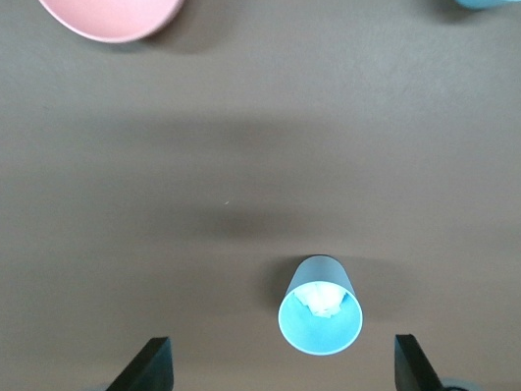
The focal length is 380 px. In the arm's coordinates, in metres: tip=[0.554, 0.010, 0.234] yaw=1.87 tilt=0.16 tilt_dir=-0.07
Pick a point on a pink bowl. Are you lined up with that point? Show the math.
Pink bowl: at (109, 3)
Where the gripper would land: (309, 198)
Error right in the picture ≈ -0.177 m
Error up in the picture ≈ 0.186 m
Picture right, in the arm's axes = (cos(yaw), sin(yaw)) = (cos(1.87), sin(1.87)) = (-0.295, 0.956)
Picture up, in the arm's axes = (-sin(yaw), cos(yaw)) = (-0.956, -0.295)
Move = error right × picture right + error up × picture up = -0.177 × (-0.295, 0.956) + 0.186 × (-0.956, -0.295) = (-0.126, -0.224) m
New position = tip + move = (0.554, 0.010) + (-0.126, -0.224) = (0.428, -0.214) m
Length of the move = √((-0.126)² + (-0.224)²) = 0.257 m
Lined up (within 0.02 m)? 0.257 ≥ 0.02, so no
